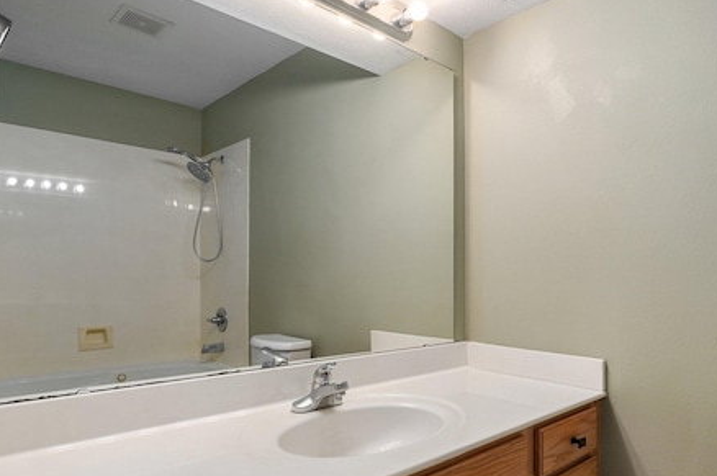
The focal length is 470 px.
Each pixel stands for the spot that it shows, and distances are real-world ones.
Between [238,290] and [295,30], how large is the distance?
2.64 ft

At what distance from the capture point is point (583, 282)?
4.67 ft

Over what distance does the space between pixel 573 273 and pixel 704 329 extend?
40 cm

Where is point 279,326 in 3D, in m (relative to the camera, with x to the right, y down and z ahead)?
(-0.23, 0.26, 1.41)

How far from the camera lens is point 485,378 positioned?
1.56 metres

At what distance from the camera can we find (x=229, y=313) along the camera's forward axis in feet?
4.32

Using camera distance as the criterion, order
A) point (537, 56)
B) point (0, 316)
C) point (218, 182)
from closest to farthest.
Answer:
point (0, 316) < point (218, 182) < point (537, 56)

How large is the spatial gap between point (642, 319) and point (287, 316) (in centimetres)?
105

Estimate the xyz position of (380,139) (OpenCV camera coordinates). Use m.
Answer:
(0.09, -0.35, 1.72)

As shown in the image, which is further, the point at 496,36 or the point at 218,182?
the point at 496,36

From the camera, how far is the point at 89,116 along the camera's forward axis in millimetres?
1167

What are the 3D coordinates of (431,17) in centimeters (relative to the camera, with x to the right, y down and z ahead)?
(27, -81, 176)

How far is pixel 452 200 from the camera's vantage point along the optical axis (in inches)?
71.2

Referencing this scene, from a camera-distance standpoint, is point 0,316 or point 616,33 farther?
point 616,33

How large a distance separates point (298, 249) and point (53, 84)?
697mm

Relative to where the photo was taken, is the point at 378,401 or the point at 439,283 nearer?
the point at 378,401

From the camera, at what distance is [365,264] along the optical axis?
1.65 m

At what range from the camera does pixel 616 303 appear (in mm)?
1343

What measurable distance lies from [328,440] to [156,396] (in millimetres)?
426

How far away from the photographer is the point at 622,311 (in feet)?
4.35

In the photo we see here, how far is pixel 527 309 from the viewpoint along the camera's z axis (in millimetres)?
1575

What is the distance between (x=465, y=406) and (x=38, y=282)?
1.04 metres

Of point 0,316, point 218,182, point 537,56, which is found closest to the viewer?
point 0,316
